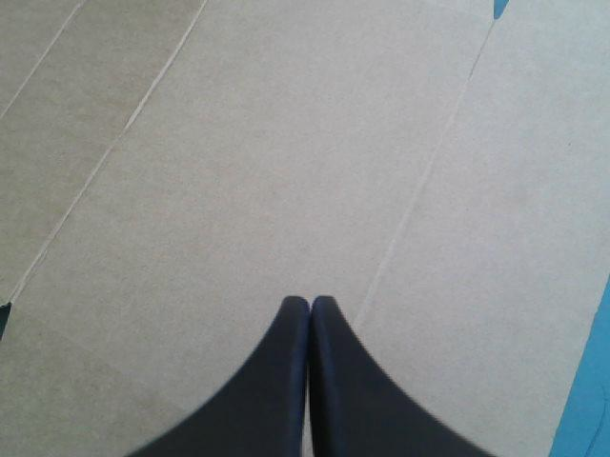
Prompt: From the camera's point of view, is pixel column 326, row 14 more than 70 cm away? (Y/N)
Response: N

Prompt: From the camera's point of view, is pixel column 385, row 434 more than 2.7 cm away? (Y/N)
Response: Y

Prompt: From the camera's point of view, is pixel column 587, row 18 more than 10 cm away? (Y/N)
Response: Y

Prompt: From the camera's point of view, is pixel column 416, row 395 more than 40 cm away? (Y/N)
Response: N

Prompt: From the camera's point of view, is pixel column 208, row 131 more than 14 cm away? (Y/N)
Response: Y

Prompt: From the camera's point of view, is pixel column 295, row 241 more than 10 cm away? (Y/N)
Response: Y

